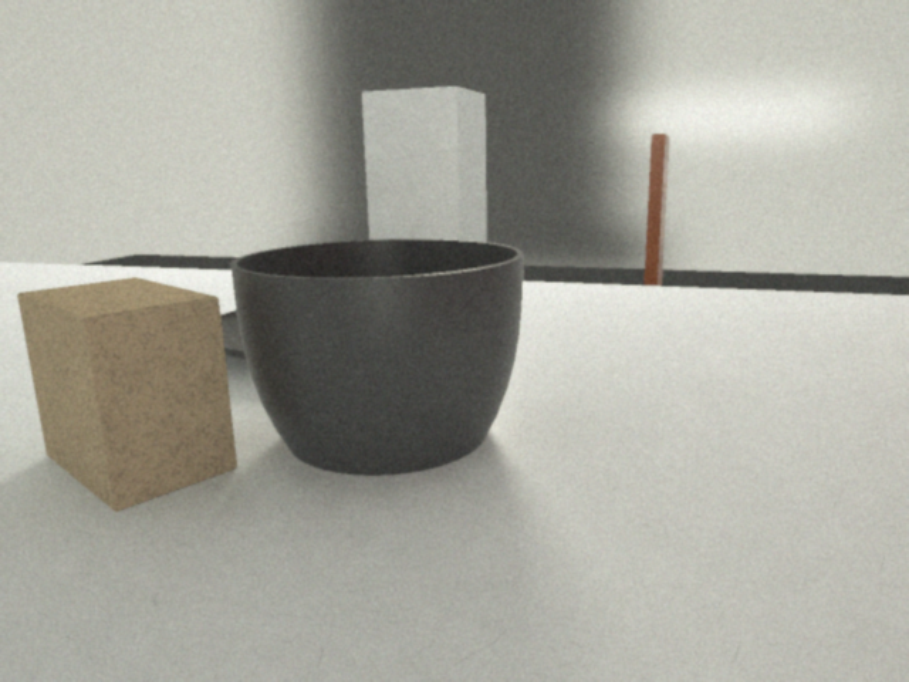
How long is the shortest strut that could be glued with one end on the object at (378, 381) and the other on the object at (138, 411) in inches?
0.3
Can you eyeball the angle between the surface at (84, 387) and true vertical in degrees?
0
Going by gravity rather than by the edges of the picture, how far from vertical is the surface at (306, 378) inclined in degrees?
9
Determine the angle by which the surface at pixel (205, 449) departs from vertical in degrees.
0
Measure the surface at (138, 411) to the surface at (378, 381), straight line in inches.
3.5
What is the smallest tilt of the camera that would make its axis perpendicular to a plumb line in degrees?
15
